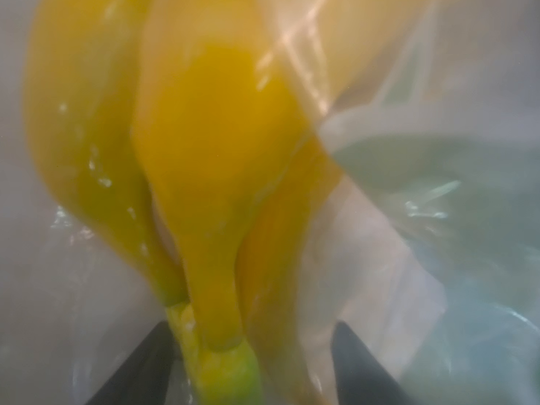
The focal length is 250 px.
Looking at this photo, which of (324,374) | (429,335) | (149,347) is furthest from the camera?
(429,335)

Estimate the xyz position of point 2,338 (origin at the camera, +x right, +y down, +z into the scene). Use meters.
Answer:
(-0.093, 0.044, 0.080)

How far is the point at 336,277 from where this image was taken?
0.129 meters

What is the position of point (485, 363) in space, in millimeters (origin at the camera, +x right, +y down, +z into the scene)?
(119, 84, 148)

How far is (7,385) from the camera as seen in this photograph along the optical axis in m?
0.078

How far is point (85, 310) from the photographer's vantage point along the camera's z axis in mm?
89

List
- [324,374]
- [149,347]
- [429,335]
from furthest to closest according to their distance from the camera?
1. [429,335]
2. [324,374]
3. [149,347]

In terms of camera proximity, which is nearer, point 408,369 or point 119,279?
point 119,279

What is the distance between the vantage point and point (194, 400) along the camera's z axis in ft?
0.315

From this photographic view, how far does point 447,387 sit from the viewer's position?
0.451 feet

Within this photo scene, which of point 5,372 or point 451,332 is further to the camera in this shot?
point 451,332

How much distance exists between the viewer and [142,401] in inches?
2.78

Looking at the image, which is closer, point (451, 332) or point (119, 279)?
point (119, 279)

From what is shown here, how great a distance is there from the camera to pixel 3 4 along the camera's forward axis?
0.096 meters

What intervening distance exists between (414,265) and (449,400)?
6.4cm

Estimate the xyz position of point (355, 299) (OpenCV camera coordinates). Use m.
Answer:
(0.043, 0.046, 0.130)

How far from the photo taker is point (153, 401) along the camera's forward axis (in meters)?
0.079

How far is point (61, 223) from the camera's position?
9.1 centimetres

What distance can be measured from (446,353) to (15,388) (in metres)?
0.192

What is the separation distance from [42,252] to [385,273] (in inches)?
6.23

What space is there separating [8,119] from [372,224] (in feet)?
0.573
